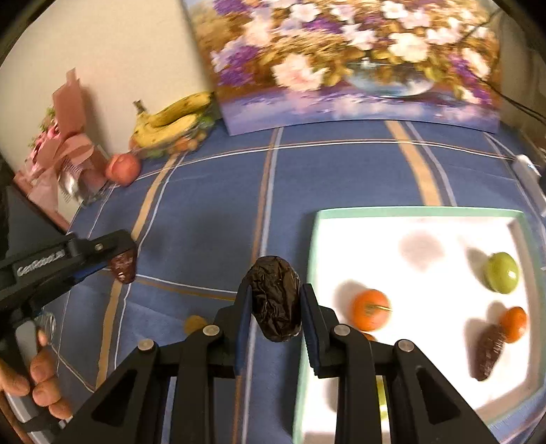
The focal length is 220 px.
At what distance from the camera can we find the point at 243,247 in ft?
0.788

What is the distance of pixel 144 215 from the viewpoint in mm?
329

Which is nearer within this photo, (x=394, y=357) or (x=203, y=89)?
(x=394, y=357)

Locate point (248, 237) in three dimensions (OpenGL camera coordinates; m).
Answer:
(-0.028, -0.018, -0.245)

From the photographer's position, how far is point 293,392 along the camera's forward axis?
143 mm

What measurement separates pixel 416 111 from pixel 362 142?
146mm

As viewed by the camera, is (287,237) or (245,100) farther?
(245,100)

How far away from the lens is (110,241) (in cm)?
13.4

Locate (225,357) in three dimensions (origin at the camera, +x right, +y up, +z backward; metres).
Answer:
(-0.017, -0.048, -0.065)

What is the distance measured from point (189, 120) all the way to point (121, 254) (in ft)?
1.045

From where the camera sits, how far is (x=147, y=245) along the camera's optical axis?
28.5 centimetres

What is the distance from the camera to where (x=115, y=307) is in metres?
0.237

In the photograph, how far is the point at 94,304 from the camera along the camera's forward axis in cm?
25.0

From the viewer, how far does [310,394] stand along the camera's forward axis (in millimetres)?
137

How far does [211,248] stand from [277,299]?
0.531ft

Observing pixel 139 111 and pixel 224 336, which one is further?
pixel 139 111

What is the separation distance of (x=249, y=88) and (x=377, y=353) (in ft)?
1.281

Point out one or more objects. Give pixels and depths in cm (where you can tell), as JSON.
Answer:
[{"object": "green fruit", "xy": [502, 273]}, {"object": "dark wrinkled date", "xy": [274, 297], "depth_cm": 10.9}, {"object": "white tray", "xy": [432, 225], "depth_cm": 19.1}]
